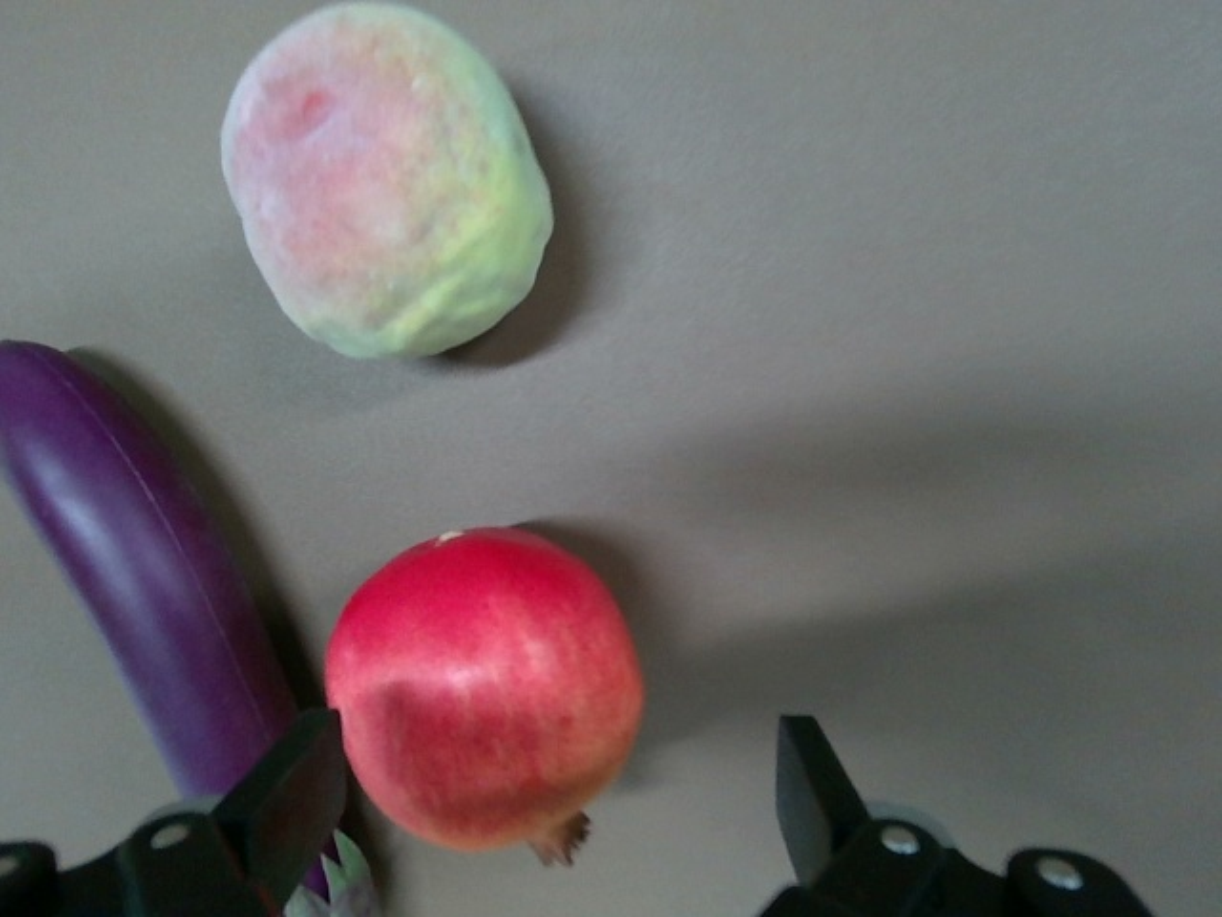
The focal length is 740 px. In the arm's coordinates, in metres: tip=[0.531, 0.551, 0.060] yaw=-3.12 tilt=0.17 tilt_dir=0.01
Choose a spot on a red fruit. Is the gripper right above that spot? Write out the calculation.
Red fruit: at (485, 688)
Going straight down, the gripper lands at: (567, 730)
Offset right in the image ≈ -0.015 m
Offset up in the image ≈ 0.013 m
Image right, in the arm's axes = (cos(yaw), sin(yaw)) = (cos(-3.12), sin(-3.12)) = (-1.000, -0.022)
Image up, in the arm's axes = (-sin(yaw), cos(yaw)) = (0.022, -1.000)
Move = offset right × image right + offset up × image up = -0.015 × (-1.000, -0.022) + 0.013 × (0.022, -1.000) = (0.015, -0.013) m
Goal = tip + move = (0.531, 0.551) + (0.015, -0.013) = (0.546, 0.538) m
Distance to move = √(0.015² + (-0.013)²) = 0.01985 m
Lined up (within 0.02 m)? 0.01985 < 0.02, so yes
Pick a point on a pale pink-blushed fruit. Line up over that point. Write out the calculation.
Pale pink-blushed fruit: at (384, 176)
Going straight down, the gripper lands at: (567, 730)
Offset right in the image ≈ -0.033 m
Offset up in the image ≈ 0.119 m
Image right, in the arm's axes = (cos(yaw), sin(yaw)) = (cos(-3.12), sin(-3.12)) = (-1.000, -0.022)
Image up, in the arm's axes = (-sin(yaw), cos(yaw)) = (0.022, -1.000)
Move = offset right × image right + offset up × image up = -0.033 × (-1.000, -0.022) + 0.119 × (0.022, -1.000) = (0.036, -0.118) m
Goal = tip + move = (0.531, 0.551) + (0.036, -0.118) = (0.567, 0.433) m
Distance to move = √(0.036² + (-0.118)²) = 0.123 m
Lined up to begin with (within 0.02 m)? 0.123 ≥ 0.02, so no
